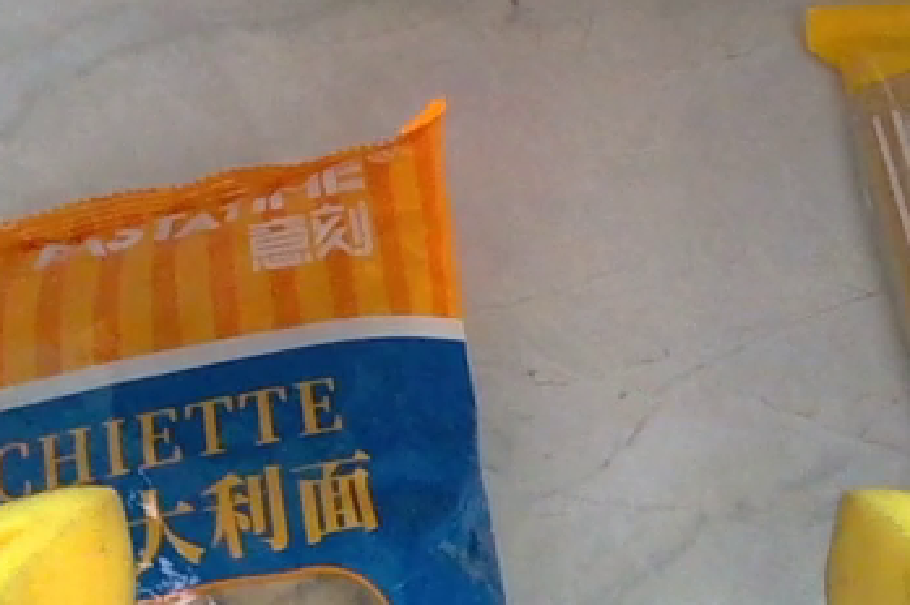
the blue bag seen at x=178, y=499 left or right of hand = left
the blue bag seen at x=178, y=499 approach-axis distance ahead of gripper (centimeters) = 8.3
